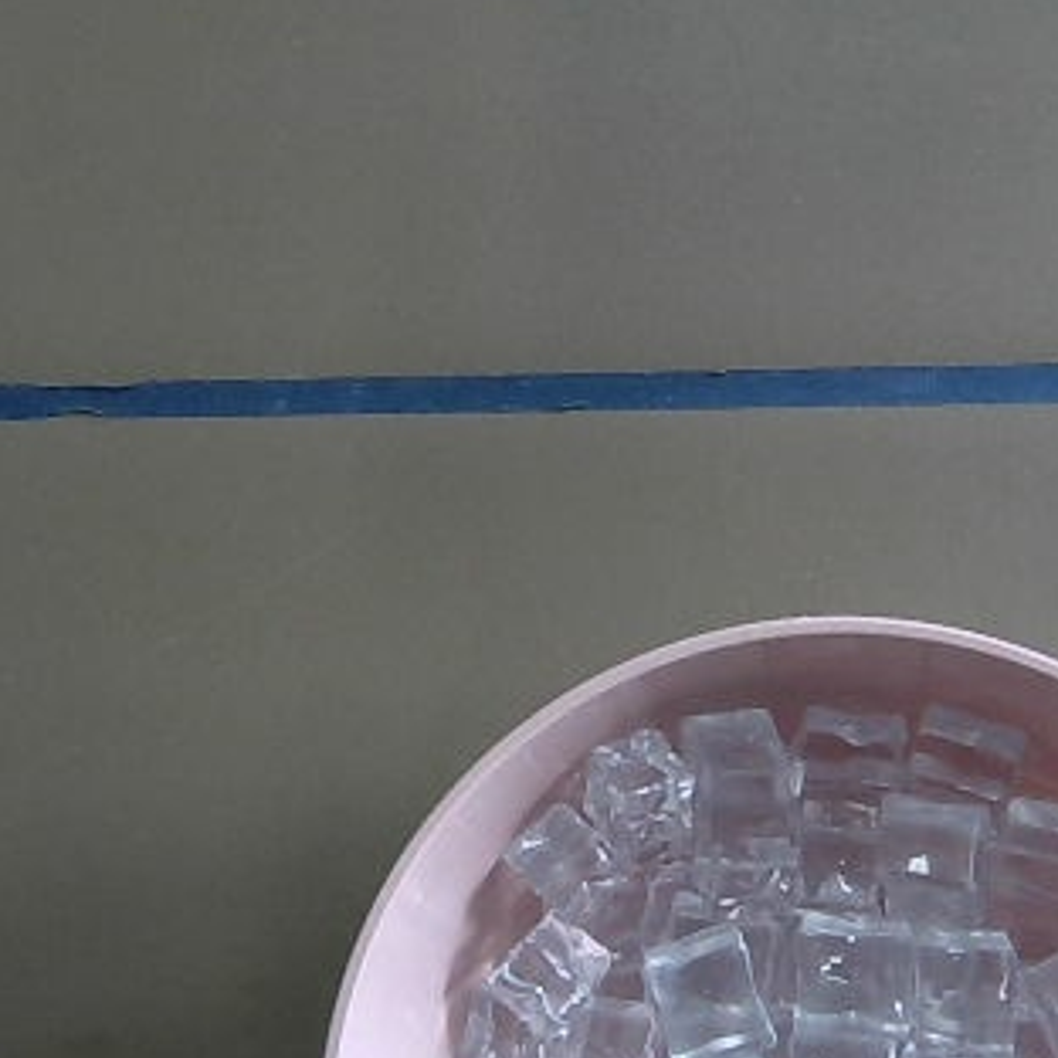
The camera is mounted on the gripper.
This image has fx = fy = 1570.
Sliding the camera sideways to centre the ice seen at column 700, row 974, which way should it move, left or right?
right
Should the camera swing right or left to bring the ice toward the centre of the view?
right
